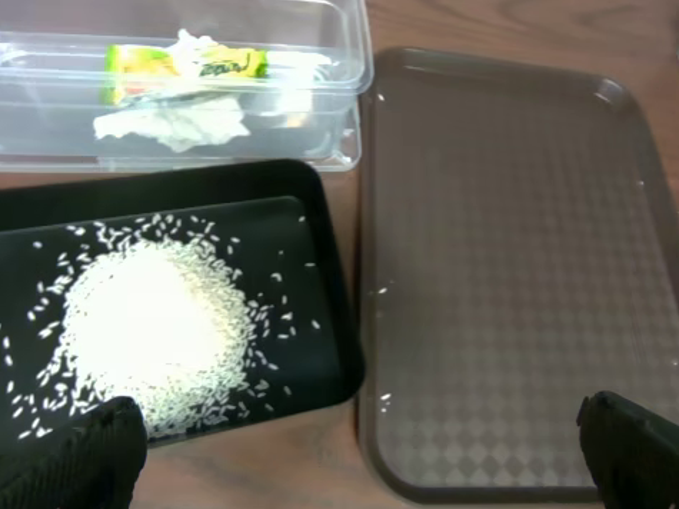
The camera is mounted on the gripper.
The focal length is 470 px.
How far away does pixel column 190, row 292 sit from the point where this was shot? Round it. Depth: 34 centimeters.
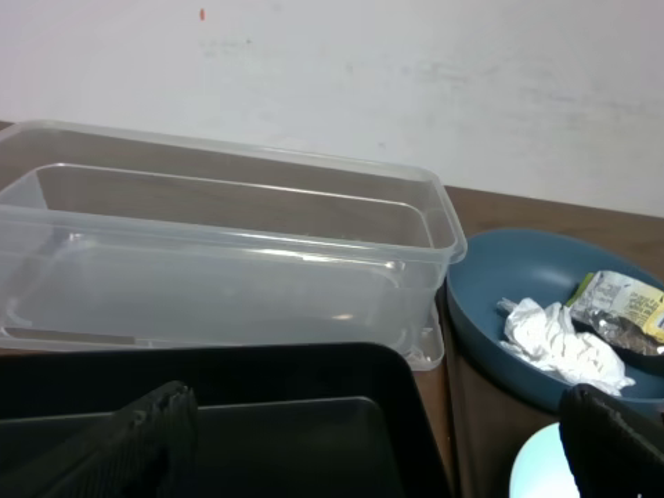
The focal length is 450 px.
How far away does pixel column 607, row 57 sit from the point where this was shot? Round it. Depth: 49 centimeters.
